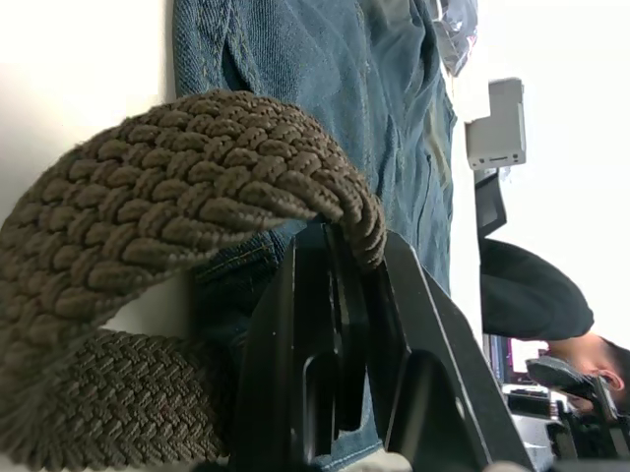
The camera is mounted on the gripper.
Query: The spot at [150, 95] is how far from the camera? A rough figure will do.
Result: The range from the camera to the spot at [150, 95] is 0.10m.
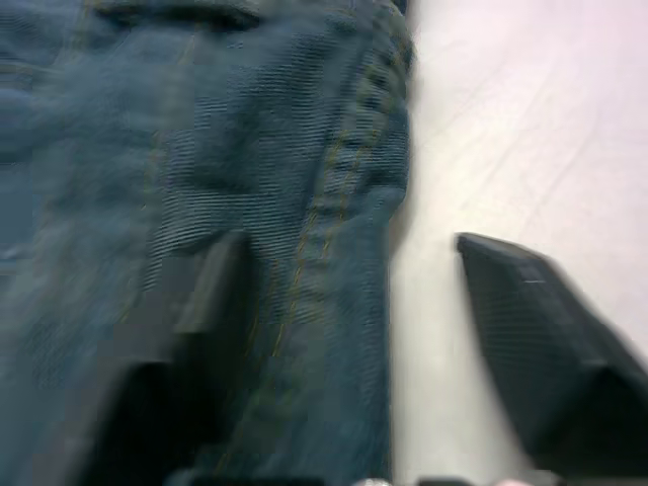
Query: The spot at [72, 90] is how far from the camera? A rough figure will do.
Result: The range from the camera to the spot at [72, 90] is 0.11m.
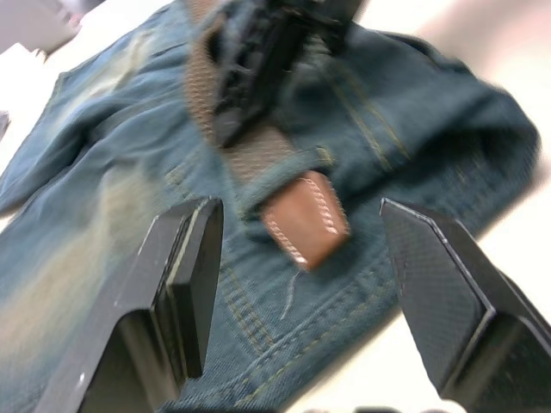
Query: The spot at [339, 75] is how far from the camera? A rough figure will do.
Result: The range from the camera to the spot at [339, 75] is 0.19m.
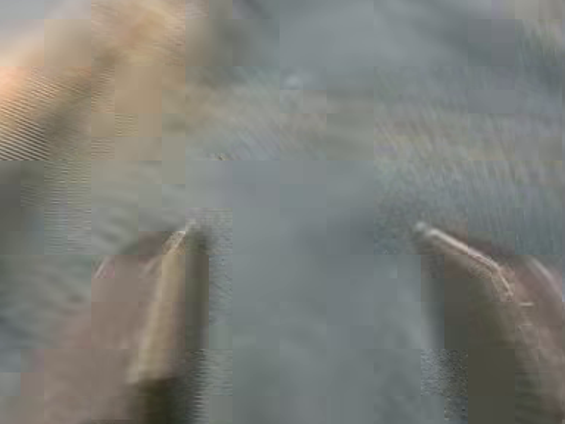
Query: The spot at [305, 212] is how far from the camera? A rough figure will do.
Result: The range from the camera to the spot at [305, 212] is 0.14m.
